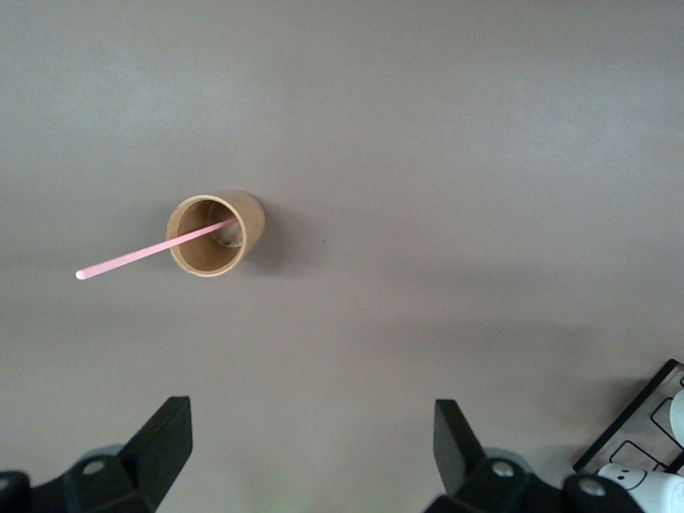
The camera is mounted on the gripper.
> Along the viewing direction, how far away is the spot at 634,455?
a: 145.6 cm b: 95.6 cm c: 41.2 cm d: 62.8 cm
d
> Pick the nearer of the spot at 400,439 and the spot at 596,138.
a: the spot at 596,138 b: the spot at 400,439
a
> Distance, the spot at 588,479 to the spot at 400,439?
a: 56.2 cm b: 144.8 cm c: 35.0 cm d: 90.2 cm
a
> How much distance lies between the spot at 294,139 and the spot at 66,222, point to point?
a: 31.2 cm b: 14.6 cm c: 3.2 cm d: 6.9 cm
a
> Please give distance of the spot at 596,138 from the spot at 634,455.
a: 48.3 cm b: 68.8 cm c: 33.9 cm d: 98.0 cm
a
